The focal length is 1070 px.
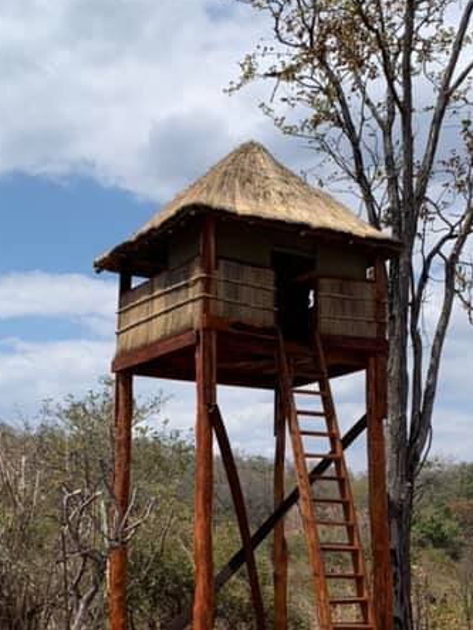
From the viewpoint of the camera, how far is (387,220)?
50.3ft

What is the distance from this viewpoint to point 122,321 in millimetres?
12948

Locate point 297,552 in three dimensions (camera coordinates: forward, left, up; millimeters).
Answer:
(29992, -1733, -6766)

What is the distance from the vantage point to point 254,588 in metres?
13.6

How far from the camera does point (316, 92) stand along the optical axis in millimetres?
16350

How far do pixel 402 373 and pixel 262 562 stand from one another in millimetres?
6811

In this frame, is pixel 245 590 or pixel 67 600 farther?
pixel 245 590

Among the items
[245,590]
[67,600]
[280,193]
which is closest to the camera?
[67,600]

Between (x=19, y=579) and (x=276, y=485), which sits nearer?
(x=19, y=579)

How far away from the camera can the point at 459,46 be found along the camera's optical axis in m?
15.4

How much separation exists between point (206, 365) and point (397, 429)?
438cm

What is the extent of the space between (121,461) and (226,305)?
8.47 ft

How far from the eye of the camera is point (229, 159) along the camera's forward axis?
12587 millimetres

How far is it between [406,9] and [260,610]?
843 centimetres

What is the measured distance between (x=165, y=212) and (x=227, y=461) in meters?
3.08

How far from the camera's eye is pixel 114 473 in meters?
12.5

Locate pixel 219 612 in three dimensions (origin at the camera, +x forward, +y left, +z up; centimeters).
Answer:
(1645, 27, -465)

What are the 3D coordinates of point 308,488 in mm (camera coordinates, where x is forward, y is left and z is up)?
(10590, -724, -1738)

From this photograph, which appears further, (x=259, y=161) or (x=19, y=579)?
(x=259, y=161)

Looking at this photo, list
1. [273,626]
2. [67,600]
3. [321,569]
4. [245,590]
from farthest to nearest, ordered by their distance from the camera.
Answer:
1. [245,590]
2. [273,626]
3. [321,569]
4. [67,600]

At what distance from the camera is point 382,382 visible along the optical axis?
1198 cm

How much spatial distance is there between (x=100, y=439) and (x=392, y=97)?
45.3 feet

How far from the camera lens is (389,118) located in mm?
15632
